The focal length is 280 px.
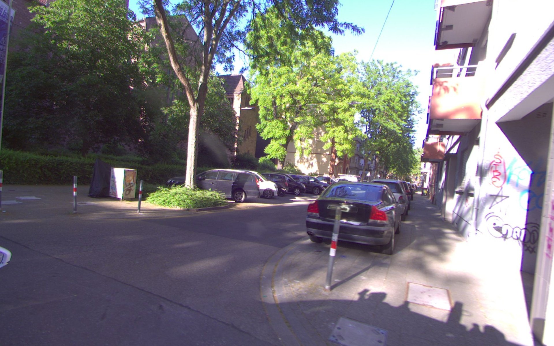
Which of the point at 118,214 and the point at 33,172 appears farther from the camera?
the point at 33,172

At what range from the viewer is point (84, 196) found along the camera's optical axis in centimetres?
1017

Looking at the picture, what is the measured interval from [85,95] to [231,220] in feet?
34.6

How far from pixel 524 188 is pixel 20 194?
13.5 m

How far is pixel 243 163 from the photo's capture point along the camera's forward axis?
27.6m

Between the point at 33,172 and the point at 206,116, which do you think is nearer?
the point at 33,172

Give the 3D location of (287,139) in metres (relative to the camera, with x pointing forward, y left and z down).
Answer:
(41.21, -1.38, -5.75)

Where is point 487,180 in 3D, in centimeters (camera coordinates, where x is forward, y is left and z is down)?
(610, -449, -1)

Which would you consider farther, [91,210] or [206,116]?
[206,116]

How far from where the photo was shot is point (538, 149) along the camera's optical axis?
5.16m

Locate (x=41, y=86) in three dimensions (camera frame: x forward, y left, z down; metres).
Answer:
(12.61, 10.51, -4.04)

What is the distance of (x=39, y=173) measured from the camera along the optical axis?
11.1 m

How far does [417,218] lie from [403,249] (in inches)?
265

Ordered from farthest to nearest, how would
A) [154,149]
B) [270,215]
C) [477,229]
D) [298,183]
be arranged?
1. [298,183]
2. [154,149]
3. [270,215]
4. [477,229]

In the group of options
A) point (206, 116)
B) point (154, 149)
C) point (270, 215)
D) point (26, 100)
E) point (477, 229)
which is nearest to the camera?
point (477, 229)

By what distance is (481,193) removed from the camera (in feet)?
21.4

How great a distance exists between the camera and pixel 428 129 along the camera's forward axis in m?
8.86

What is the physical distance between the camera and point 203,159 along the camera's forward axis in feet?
78.9

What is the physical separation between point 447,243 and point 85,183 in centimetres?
1443

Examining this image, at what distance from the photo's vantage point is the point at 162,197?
10.6 metres

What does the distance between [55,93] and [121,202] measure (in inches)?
311

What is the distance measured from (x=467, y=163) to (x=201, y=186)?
1018cm

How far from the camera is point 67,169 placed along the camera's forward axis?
40.2ft
